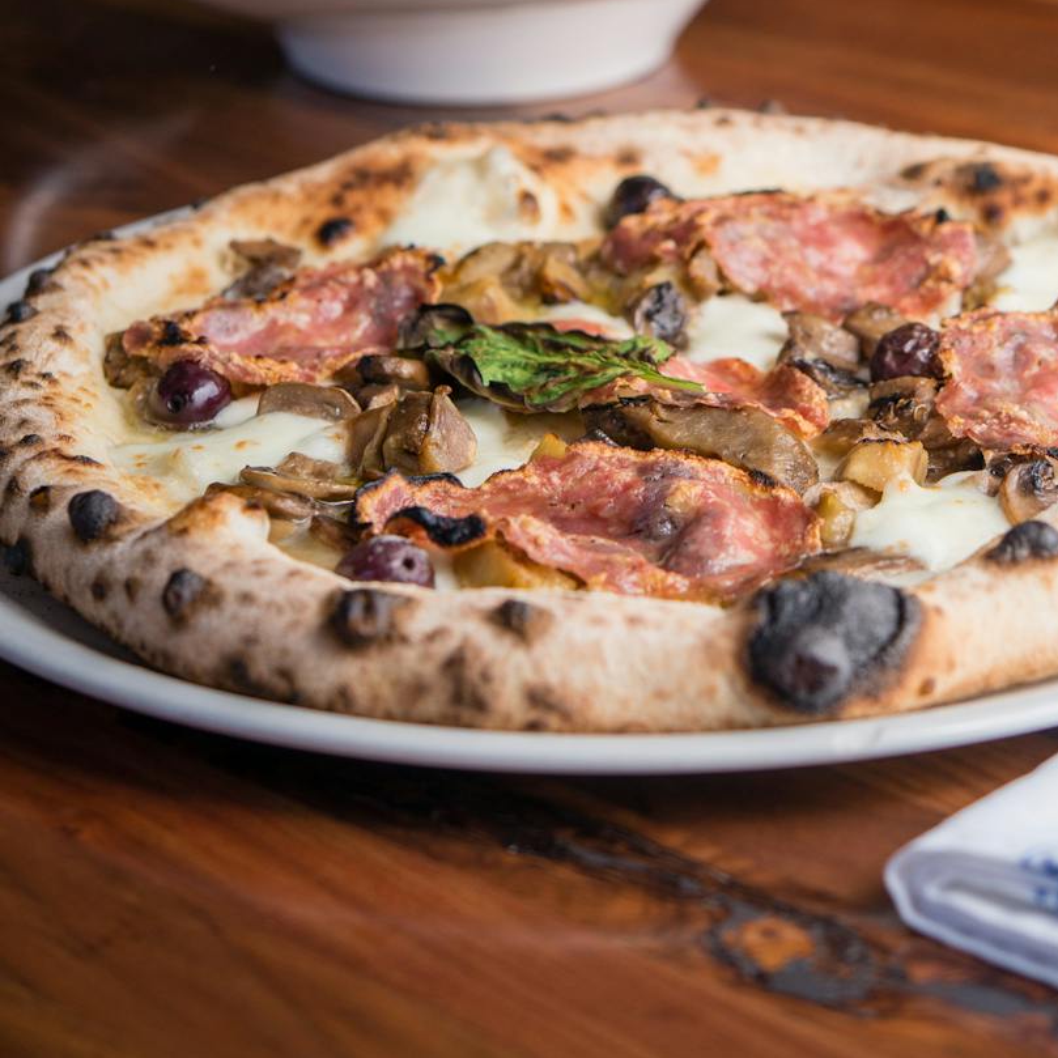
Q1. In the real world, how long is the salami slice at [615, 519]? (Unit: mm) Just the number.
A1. 86

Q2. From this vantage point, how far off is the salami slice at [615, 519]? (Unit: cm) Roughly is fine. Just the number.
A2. 80

